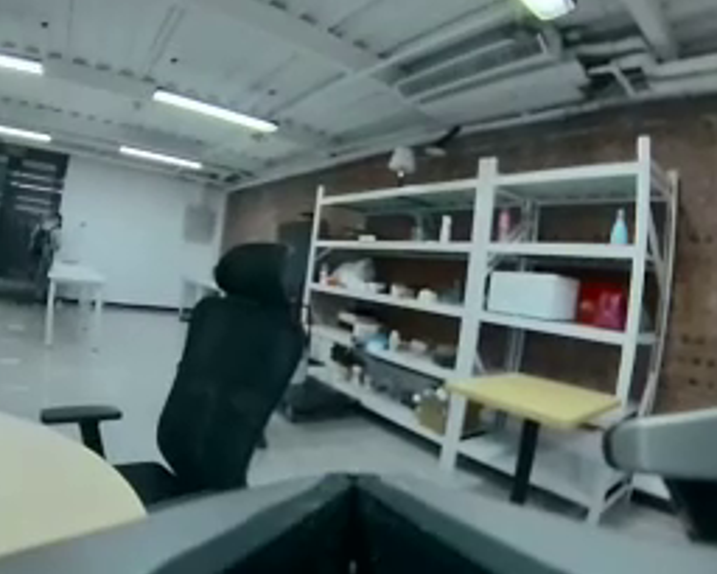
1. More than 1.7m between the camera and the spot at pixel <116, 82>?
yes
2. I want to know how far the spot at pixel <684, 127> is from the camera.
2.05m, roughly.
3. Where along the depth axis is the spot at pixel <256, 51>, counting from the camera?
I'd say 2.95m.
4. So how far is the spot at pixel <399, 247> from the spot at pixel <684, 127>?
Around 2.01m, point to point.
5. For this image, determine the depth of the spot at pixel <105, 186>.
Roughly 5.34m from the viewpoint.
